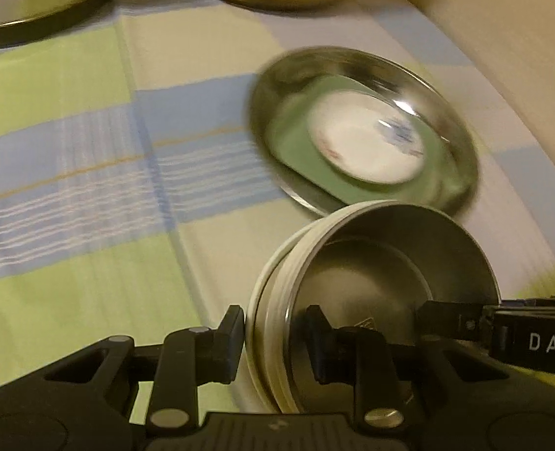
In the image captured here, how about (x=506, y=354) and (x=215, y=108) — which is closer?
(x=506, y=354)

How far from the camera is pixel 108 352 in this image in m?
0.084

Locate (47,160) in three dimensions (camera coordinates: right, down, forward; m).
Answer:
(-0.196, -0.055, 0.265)

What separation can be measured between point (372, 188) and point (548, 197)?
0.829 feet

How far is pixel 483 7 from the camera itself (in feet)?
1.322

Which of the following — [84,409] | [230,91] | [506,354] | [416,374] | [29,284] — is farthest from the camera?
[230,91]

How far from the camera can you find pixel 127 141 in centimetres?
28.8

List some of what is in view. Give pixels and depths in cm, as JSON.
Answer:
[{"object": "counter", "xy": [56, 218], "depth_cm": 24.5}, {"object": "steel bowl", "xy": [389, 277], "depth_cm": 19.0}]

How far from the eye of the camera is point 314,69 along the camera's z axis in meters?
0.326

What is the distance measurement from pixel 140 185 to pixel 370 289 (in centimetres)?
18.8

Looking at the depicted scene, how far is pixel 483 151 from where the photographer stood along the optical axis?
1.176ft

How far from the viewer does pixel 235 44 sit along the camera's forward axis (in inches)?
14.45

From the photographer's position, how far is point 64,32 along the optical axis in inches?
13.53

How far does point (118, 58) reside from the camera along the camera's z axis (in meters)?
0.333

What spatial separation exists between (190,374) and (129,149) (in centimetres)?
25.1

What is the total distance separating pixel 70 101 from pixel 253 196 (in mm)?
206

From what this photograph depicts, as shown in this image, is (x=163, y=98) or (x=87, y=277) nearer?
(x=87, y=277)

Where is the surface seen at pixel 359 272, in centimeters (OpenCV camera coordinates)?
(4.3, 2.4, 18.9)
